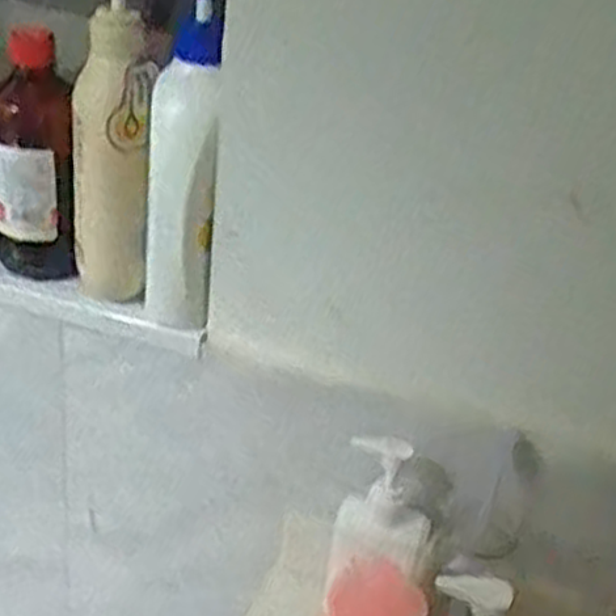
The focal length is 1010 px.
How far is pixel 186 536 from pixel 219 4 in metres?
0.41

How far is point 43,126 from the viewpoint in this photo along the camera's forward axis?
72.2 centimetres

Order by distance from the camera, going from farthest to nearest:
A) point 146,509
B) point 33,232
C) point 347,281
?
point 146,509, point 33,232, point 347,281

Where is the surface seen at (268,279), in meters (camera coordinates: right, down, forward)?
(-0.027, -0.019, 0.694)

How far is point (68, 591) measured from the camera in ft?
2.85

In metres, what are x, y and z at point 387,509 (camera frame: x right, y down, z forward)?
(0.053, 0.134, 0.675)

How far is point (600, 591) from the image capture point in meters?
0.71

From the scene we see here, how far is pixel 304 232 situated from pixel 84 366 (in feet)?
0.73

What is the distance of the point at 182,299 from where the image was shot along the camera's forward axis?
2.342ft

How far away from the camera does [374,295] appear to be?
65.8 centimetres

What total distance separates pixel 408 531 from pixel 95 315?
275 millimetres

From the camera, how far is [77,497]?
0.83 meters

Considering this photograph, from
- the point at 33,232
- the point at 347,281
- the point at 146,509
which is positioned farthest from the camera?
the point at 146,509

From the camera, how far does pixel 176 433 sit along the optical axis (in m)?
0.77

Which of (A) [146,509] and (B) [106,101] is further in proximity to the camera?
(A) [146,509]

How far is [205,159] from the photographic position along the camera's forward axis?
674 mm

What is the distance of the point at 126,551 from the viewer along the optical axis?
0.84 meters

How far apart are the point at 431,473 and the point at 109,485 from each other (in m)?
0.27

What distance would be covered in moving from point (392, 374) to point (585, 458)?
5.51 inches

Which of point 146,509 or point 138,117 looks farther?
point 146,509

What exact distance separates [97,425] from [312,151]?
0.31m

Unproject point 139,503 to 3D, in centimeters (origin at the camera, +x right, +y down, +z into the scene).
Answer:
(-13.4, 15.7, 81.9)

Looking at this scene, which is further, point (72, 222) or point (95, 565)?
point (95, 565)
